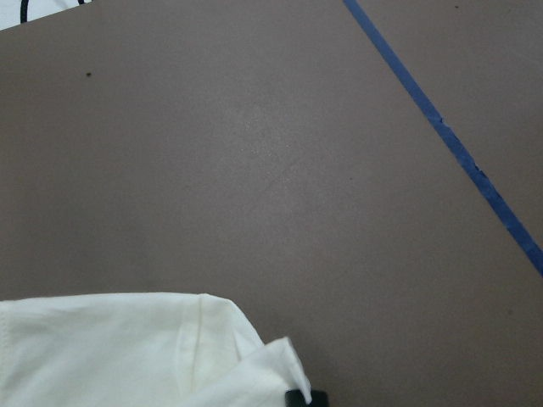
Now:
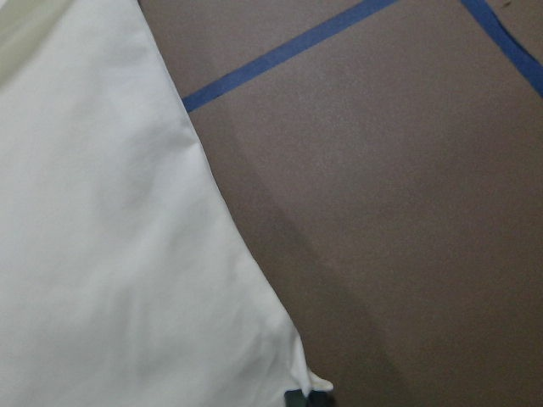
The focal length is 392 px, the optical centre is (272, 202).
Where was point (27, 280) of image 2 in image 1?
out of view
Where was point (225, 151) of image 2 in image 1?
out of view
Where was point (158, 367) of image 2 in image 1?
out of view
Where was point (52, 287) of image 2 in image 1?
out of view
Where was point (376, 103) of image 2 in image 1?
out of view
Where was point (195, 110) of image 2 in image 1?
out of view
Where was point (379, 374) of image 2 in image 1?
out of view
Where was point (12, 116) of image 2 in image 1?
out of view
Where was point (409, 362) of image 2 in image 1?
out of view
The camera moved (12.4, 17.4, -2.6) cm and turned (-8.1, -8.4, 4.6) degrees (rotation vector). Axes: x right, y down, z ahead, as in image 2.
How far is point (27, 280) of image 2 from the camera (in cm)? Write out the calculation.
Match in image 1: out of view, so can't triangulate
Depth ~ 19.9 cm
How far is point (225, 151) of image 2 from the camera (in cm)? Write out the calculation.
Match in image 1: out of view, so can't triangulate
Depth ~ 20.4 cm
